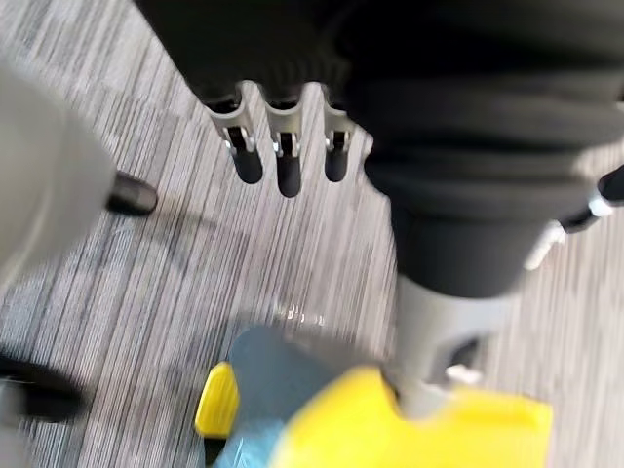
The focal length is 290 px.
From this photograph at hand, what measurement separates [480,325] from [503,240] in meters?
0.05

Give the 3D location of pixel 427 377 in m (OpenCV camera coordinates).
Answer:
(0.064, 0.083, 0.179)

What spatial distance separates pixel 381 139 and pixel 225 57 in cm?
4.0

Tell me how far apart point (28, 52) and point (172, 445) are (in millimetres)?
683

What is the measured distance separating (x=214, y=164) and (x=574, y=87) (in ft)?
1.83

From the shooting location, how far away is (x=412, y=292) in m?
0.14

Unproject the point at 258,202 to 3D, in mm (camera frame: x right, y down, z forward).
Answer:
(-126, -79, 588)

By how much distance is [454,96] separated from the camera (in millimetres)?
83

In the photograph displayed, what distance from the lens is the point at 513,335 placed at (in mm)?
954

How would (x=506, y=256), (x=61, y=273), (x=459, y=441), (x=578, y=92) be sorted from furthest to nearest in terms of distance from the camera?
(x=61, y=273) → (x=459, y=441) → (x=506, y=256) → (x=578, y=92)

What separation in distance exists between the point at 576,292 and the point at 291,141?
1427 millimetres

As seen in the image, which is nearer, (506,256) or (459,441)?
(506,256)

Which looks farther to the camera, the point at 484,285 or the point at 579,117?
the point at 484,285

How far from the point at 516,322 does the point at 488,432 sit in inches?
33.96

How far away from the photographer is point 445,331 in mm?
145

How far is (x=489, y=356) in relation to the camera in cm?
89.7

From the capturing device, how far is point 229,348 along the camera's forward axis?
0.55 m

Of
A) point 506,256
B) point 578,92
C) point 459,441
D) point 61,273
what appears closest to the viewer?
point 578,92

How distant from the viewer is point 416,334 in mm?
154

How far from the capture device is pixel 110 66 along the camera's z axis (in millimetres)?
493

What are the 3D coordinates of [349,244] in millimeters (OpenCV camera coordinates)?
(64, 6, 676)

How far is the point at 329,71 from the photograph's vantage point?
2.60 inches

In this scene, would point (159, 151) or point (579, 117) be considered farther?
point (159, 151)
